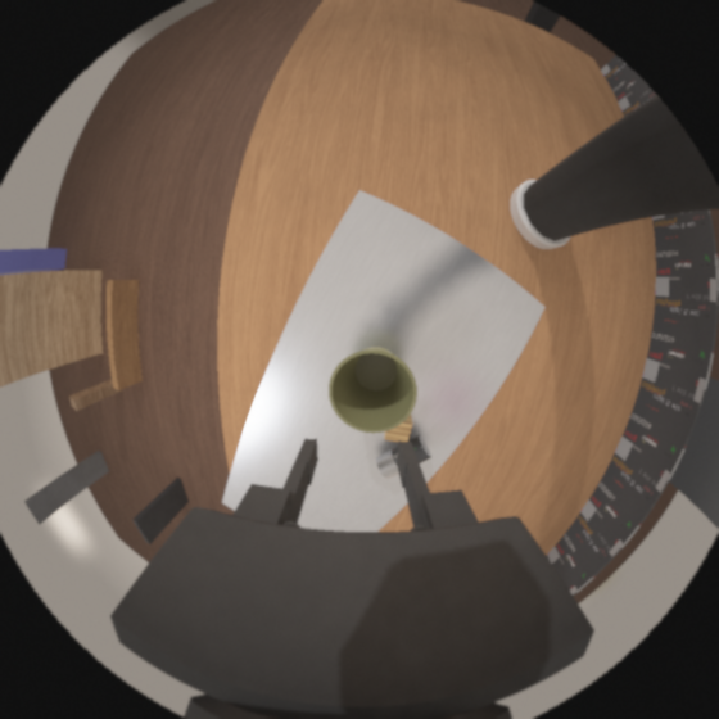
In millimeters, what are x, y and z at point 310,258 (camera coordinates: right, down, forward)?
(-57, -116, 265)

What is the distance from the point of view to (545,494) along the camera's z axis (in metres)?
0.303

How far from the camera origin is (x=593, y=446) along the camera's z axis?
27.4cm

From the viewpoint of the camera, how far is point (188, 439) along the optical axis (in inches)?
45.08

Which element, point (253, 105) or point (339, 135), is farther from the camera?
point (253, 105)

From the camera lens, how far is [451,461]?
303 millimetres

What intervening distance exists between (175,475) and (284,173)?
6.157ft

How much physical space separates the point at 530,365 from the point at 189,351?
1.289 meters

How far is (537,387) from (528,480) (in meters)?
0.165

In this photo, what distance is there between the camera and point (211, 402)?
3.473 ft

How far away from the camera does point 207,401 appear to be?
3.479 feet

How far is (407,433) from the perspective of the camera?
0.268m

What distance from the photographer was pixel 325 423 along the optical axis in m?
0.306

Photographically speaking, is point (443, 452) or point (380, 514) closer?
point (443, 452)

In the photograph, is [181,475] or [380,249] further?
[181,475]

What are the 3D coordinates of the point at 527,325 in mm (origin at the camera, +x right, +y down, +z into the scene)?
(203, -41, 251)

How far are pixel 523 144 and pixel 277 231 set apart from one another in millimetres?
359
